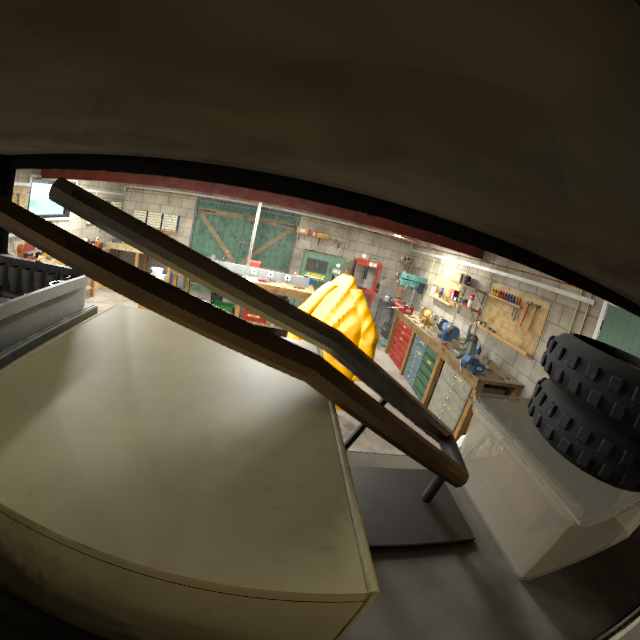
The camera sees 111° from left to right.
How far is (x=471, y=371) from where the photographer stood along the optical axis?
3162mm

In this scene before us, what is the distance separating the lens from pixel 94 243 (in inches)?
212.49

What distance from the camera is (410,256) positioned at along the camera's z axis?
7.387 m

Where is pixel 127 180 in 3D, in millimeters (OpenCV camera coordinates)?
(-2636, -1910, 3713)

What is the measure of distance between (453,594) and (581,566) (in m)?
0.228

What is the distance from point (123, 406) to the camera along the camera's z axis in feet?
0.651

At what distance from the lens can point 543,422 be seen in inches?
13.89

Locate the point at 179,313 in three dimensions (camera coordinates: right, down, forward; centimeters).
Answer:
(-10.3, -0.5, 22.8)

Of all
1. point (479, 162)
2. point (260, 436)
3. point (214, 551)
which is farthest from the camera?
point (260, 436)

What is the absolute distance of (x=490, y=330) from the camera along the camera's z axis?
387.5 cm

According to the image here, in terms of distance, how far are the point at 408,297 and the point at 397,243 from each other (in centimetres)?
131.0

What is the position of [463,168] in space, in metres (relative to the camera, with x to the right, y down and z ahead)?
(0.085, -0.090, 0.168)

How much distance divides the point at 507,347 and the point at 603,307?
1.470 meters

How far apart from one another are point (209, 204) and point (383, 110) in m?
7.561

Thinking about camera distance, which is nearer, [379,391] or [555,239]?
[555,239]

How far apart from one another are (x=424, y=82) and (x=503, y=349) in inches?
166.14

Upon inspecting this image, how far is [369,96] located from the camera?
4.30 inches

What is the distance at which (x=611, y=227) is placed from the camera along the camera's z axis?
149 mm

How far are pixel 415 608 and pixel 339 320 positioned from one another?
2.336 meters

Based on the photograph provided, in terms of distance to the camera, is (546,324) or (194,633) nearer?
(194,633)

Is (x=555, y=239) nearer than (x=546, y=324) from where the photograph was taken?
Yes

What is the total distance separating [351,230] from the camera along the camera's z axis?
23.647 ft

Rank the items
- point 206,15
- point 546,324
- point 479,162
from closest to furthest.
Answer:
1. point 206,15
2. point 479,162
3. point 546,324
